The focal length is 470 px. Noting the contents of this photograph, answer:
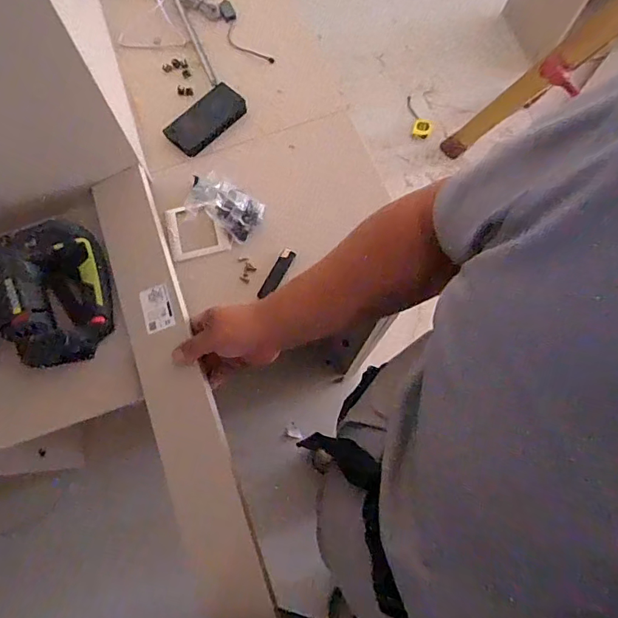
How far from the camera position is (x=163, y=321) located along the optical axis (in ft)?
1.96

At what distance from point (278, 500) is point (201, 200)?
1.370 ft

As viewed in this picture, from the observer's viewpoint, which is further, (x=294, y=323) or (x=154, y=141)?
(x=154, y=141)

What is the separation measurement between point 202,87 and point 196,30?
0.459 feet

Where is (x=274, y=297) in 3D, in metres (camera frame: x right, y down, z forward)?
(-0.043, -0.015, 0.572)

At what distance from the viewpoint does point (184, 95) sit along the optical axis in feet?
2.50

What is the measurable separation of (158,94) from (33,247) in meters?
0.35

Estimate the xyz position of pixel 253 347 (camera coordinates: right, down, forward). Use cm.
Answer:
(-7.1, 4.7, 57.8)

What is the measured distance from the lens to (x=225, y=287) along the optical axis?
66.4 centimetres

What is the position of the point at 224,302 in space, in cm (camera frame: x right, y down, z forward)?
(-12.3, -1.1, 66.0)

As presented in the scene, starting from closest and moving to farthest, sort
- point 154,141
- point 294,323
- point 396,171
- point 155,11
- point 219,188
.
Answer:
point 294,323, point 219,188, point 154,141, point 155,11, point 396,171

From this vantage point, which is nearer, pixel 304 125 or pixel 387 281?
pixel 387 281

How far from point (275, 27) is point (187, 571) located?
8.109 feet

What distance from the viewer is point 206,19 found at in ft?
2.68

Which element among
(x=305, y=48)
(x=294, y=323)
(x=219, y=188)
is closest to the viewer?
(x=294, y=323)

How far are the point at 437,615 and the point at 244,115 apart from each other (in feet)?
2.27

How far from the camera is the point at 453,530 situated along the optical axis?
37.2 centimetres

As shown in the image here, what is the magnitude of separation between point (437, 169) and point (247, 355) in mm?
1576

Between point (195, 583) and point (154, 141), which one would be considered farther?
point (154, 141)

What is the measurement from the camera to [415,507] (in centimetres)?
38.0

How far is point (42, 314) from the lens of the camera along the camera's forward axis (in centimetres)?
59.7

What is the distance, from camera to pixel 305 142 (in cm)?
75.4

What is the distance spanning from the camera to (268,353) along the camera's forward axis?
0.58m
